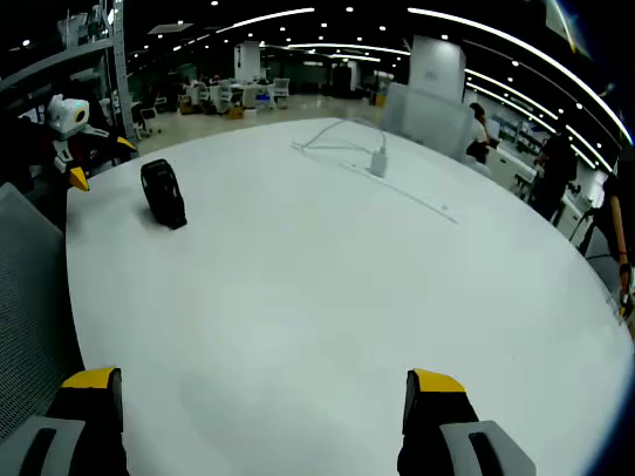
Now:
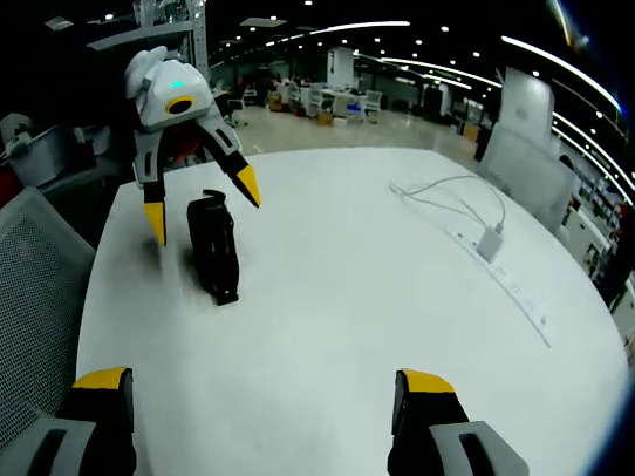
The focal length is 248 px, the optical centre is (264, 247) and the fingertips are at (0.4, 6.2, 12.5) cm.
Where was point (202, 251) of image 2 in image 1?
[156, 193]
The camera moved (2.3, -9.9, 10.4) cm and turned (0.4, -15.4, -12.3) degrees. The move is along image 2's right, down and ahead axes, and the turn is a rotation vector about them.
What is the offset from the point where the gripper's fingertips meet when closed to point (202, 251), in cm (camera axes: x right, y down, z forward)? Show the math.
In image 1: (156, 193)
Lens distortion: too large to triangulate
Estimated depth: about 25.9 cm
Right of the camera: about -6.7 cm
Down from the camera: about 0.4 cm
From the fingertips = (right, down, depth) - fingertips = (-6.7, 0.4, 25.9) - (0.4, 6.2, 12.5) = (-7.1, -5.8, 13.4) cm
Between the fingers? no
